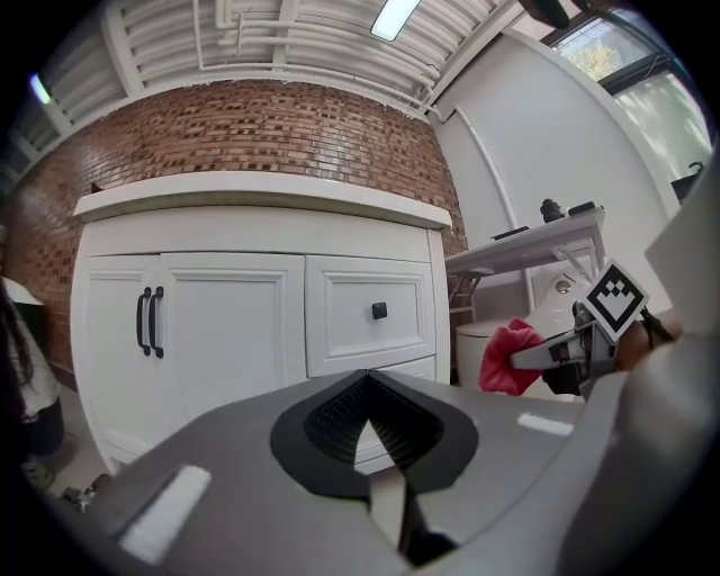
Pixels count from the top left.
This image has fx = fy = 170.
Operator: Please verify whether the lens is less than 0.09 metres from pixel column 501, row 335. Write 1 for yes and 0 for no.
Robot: 0
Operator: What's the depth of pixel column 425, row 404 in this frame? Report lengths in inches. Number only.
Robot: 2.5
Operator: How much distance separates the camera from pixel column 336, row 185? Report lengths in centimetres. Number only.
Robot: 29.4
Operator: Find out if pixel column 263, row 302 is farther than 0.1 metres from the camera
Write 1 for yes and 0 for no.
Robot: 1
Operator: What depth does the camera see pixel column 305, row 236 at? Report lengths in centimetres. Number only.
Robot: 30.0
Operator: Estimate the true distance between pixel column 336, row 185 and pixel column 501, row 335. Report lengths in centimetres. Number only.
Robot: 36.5
